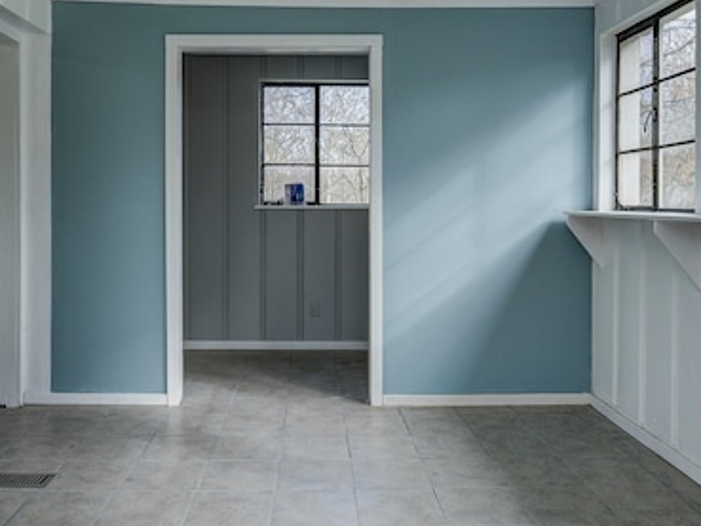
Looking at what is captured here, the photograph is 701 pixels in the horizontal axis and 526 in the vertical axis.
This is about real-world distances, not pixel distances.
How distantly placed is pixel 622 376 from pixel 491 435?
0.82m

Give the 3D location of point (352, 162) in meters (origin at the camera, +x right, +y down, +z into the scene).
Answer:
(0.01, -0.88, 5.64)

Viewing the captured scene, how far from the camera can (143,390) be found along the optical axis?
404 cm

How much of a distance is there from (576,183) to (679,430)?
1.56 m

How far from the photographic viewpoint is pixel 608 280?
3.89m

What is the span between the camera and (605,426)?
3806 mm

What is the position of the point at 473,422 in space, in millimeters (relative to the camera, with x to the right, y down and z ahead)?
(697, 898, 3856)

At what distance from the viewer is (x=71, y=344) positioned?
397cm

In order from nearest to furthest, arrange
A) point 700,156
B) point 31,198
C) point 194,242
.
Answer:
point 700,156 < point 31,198 < point 194,242

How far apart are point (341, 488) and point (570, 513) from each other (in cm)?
94

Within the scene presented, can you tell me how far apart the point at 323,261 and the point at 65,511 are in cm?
329

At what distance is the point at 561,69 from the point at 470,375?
6.47ft

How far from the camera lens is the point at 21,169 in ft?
12.4

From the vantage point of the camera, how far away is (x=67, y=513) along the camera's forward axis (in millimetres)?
2659

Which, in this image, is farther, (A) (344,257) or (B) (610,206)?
(A) (344,257)

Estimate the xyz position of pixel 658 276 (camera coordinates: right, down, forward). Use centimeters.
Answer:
(151, 6, 332)

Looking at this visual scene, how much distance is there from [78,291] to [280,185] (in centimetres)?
216

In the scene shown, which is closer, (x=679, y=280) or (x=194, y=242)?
(x=679, y=280)

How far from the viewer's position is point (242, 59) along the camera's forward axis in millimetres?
5435

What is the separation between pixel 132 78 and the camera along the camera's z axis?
3876 millimetres

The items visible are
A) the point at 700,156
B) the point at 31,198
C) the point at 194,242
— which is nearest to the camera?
the point at 700,156

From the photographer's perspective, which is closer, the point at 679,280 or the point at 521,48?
the point at 679,280

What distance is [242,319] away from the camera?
224 inches
